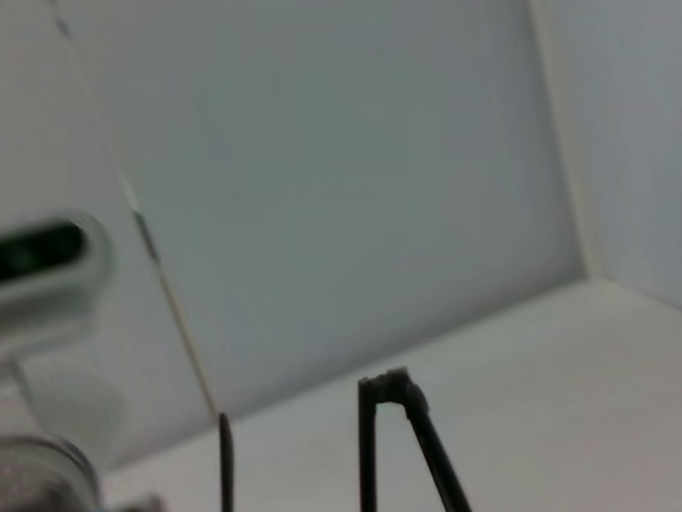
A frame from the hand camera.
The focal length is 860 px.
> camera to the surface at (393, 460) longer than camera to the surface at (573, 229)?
No.
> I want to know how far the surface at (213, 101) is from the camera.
68.2 centimetres.
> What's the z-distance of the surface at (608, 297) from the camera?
76.8 centimetres.
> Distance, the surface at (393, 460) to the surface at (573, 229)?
31.2 centimetres.
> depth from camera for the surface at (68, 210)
67.8 centimetres.
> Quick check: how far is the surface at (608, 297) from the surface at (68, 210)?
46.6 centimetres.
